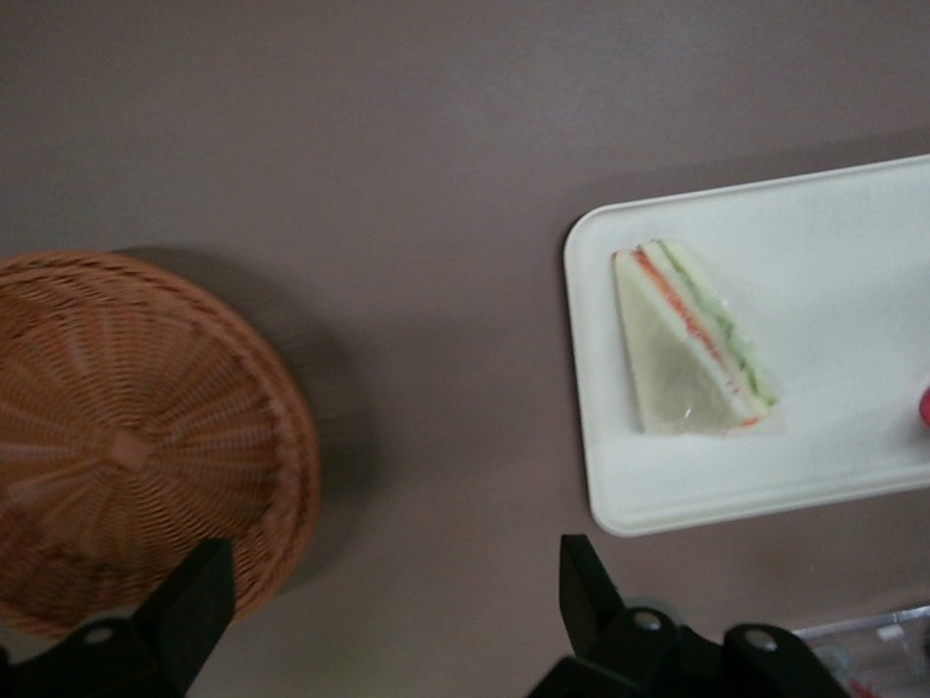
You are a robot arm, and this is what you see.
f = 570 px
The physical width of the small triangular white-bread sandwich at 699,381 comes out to 9 cm.
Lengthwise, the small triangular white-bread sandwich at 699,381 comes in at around 16 cm.
